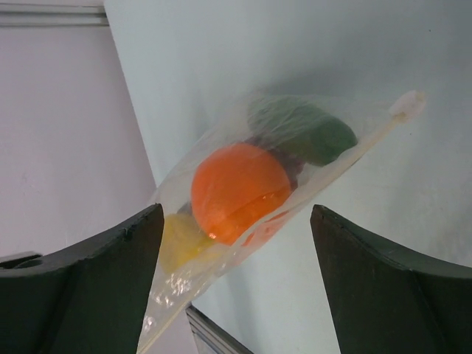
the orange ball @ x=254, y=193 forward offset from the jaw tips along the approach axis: 0.04 m
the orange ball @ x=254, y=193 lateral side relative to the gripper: Right
